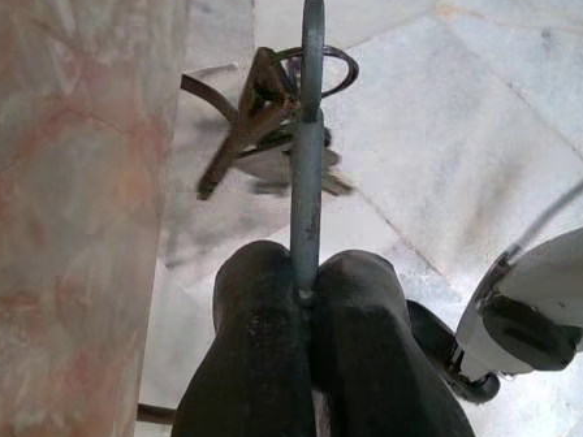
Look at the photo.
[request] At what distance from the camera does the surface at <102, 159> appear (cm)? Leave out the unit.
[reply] 40.9
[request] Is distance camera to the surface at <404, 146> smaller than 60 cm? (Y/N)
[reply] N.
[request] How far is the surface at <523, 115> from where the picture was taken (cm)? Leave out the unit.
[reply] 90.6
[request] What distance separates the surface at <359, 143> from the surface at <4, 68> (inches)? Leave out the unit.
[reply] 25.7
